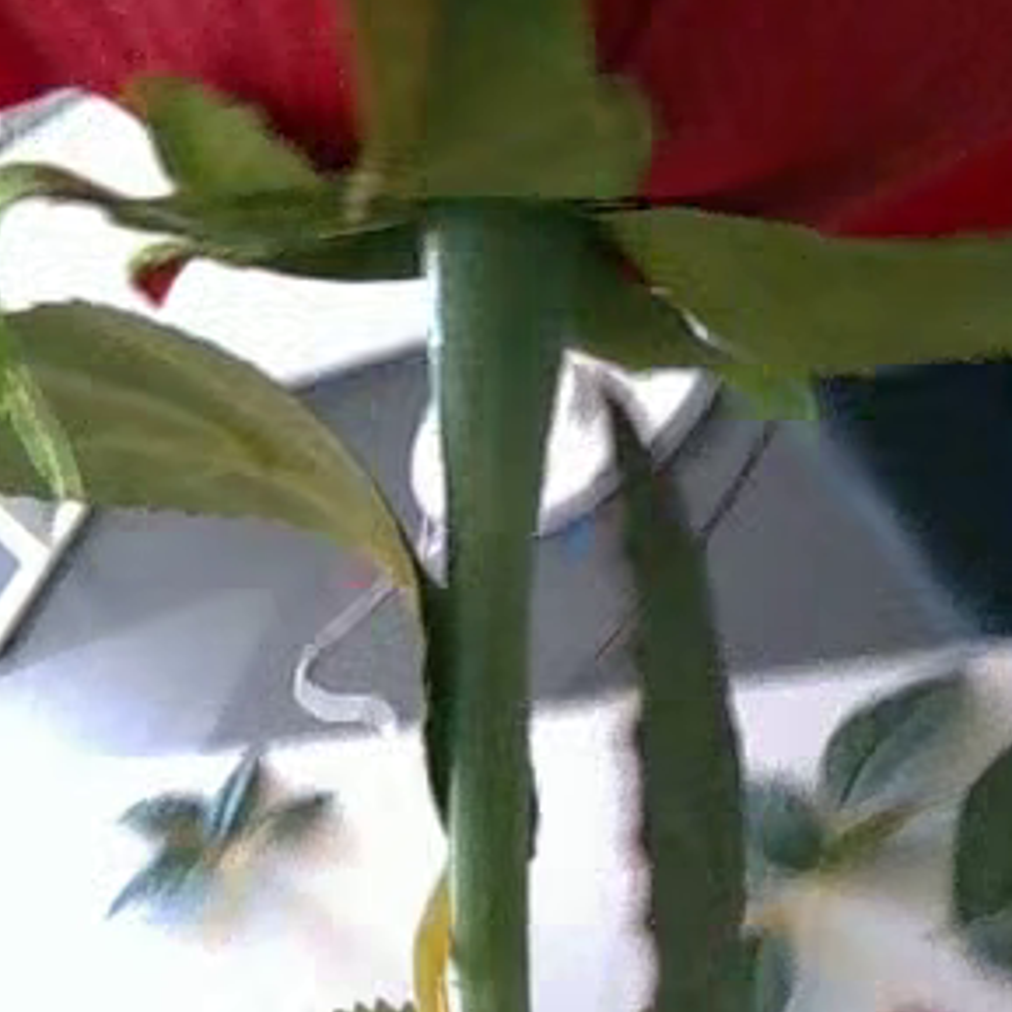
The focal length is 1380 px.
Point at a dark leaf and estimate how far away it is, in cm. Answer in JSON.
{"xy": [887, 747], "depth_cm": 48.3}
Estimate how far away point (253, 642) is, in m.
2.243
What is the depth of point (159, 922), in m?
0.664
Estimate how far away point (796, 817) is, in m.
0.490
